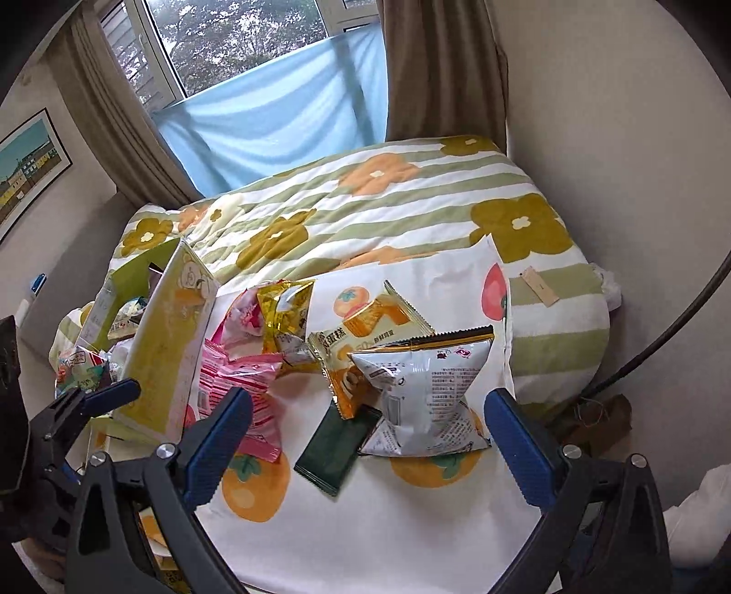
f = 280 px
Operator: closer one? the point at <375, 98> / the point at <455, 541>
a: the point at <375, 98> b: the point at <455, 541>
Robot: b
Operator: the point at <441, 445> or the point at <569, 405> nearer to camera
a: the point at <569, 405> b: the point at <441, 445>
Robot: b
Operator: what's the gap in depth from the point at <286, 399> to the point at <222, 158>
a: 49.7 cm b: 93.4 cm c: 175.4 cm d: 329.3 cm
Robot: b
